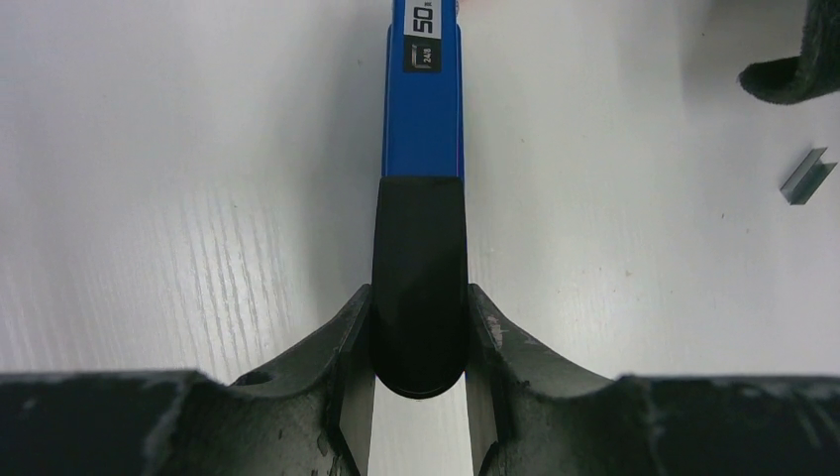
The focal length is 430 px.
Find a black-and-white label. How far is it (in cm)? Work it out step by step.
Location: (421, 55)
Endpoints: (404, 36), (441, 36)
Size in the image = 441 - 404 = 37 px
Real size ≈ 1.3 cm
Distance = focal length · real size / size in the image = 430 · 1.3 / 37 = 15.1 cm
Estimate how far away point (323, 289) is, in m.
0.188
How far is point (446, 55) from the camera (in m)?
0.144
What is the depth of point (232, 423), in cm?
4.4
